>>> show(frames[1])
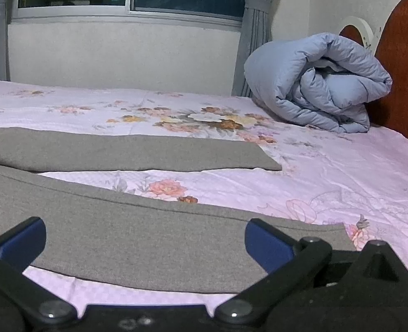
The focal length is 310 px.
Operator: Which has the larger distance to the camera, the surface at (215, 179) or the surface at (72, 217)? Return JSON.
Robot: {"result": "surface at (215, 179)"}
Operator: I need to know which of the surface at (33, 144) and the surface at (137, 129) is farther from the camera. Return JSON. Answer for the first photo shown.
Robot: {"result": "surface at (137, 129)"}
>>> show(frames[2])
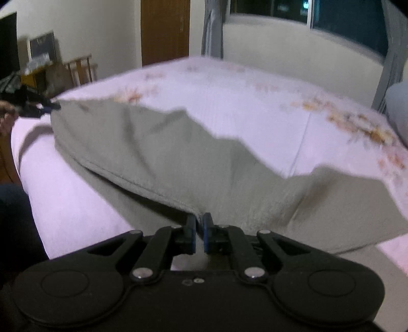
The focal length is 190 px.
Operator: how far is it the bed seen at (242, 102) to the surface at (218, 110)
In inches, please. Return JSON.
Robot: {"result_in": 4.3}
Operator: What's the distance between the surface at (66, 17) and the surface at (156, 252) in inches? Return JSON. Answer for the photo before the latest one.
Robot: {"result_in": 74.7}
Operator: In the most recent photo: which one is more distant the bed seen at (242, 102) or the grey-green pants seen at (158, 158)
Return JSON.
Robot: {"result": "bed"}
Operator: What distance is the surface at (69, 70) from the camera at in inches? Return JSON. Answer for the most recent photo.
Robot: {"result_in": 56.7}
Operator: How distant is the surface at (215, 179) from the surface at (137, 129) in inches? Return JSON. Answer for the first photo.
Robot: {"result_in": 12.3}
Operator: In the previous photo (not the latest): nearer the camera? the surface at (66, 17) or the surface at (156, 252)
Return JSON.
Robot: {"result": "surface at (156, 252)"}
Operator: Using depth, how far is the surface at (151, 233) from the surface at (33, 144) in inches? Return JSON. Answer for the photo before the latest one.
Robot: {"result_in": 13.8}
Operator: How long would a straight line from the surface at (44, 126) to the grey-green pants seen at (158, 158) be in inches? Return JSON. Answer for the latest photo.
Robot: {"result_in": 18.5}
